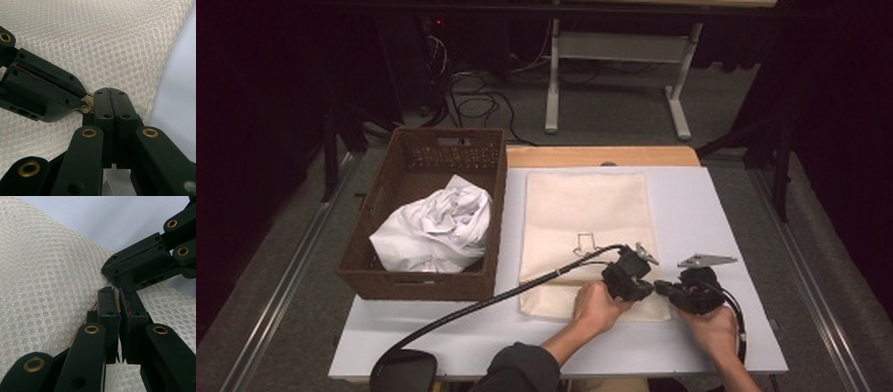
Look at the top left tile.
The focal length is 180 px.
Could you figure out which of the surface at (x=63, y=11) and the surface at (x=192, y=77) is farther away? the surface at (x=63, y=11)
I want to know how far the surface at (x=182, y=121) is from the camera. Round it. around 0.12 m
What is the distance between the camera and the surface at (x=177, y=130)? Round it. around 0.12 m
